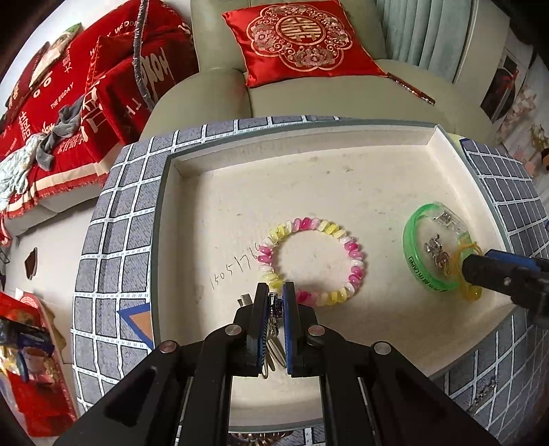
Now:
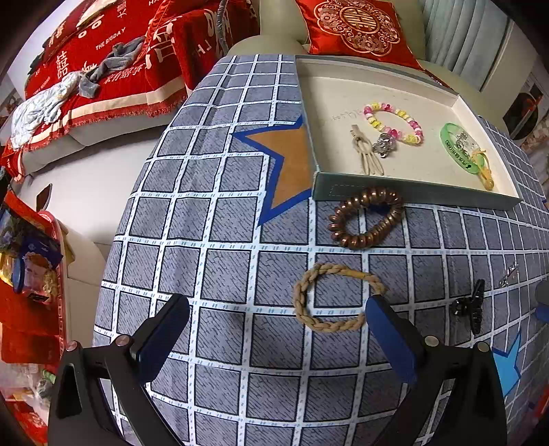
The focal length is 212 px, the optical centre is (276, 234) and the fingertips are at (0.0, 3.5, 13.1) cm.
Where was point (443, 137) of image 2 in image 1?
[407, 248]
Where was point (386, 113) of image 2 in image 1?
[305, 236]
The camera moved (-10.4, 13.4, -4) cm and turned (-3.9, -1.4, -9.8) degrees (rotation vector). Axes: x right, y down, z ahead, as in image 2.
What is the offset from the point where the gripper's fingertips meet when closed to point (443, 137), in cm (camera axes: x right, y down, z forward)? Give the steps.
In image 1: (407, 248)
Lens distortion: too large to triangulate
Depth by eye ≈ 17.8 cm
Right of the camera ≈ 20.4 cm
Down from the camera ≈ -11.8 cm
Offset = (right, down, depth) - fingertips = (20.4, -11.8, 17.8) - (0.0, 3.5, 13.1) = (20.4, -15.3, 4.7) cm
Between the fingers? no
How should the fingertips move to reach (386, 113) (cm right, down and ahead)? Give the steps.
In image 1: (305, 236)
Lens distortion: too large to triangulate
Depth by eye ≈ 19.5 cm
Right of the camera ≈ 12.9 cm
Down from the camera ≈ -14.2 cm
Offset = (right, down, depth) - fingertips = (12.9, -14.2, 19.5) - (0.0, 3.5, 13.1) = (12.9, -17.7, 6.4) cm
Between the fingers? no
